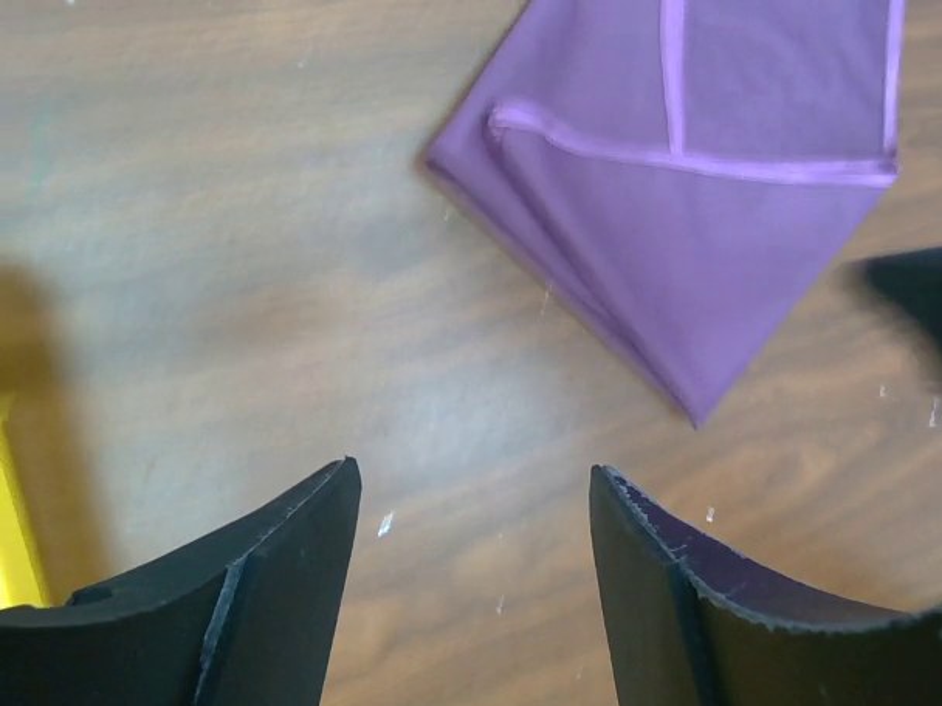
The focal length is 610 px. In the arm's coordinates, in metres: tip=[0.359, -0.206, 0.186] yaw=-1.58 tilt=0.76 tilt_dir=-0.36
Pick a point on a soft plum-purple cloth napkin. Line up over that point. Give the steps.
Soft plum-purple cloth napkin: pixel (676, 158)
Where the gripper would land: (378, 380)
Gap right in the picture ≈ 0.171 m
Gap up in the picture ≈ 0.123 m
Picture right, in the arm's axes = (cos(yaw), sin(yaw)) = (cos(-1.58), sin(-1.58)) = (-0.009, -1.000)
Picture up, in the arm's axes = (-sin(yaw), cos(yaw)) = (1.000, -0.009)
Move = gap right × picture right + gap up × picture up = 0.171 × (-0.009, -1.000) + 0.123 × (1.000, -0.009) = (0.121, -0.172) m
New position = tip + move = (0.359, -0.206) + (0.121, -0.172) = (0.480, -0.378) m
Length of the move = √(0.121² + (-0.172)²) = 0.210 m
Lined up to begin with (within 0.02 m)? 0.210 ≥ 0.02, so no
